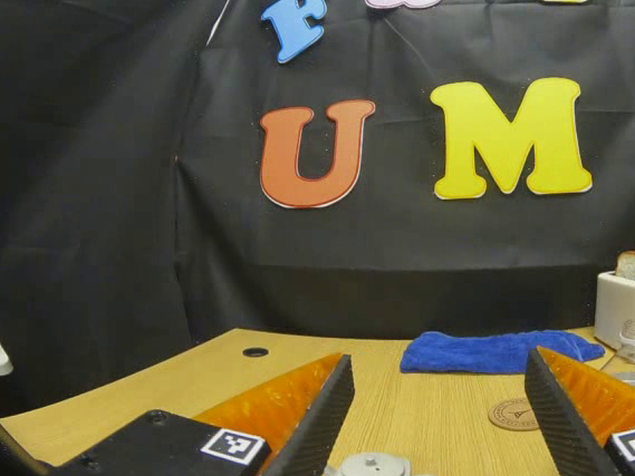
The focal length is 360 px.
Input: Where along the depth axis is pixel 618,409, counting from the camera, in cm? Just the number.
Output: 6.8
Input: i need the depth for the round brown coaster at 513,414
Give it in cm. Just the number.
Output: 34.9
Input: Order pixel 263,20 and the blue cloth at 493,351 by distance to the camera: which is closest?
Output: blue cloth at 493,351
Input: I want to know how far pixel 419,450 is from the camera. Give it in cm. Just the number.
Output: 32.4
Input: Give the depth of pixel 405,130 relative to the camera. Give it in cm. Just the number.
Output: 74.9
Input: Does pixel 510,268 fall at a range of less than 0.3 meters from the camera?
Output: no
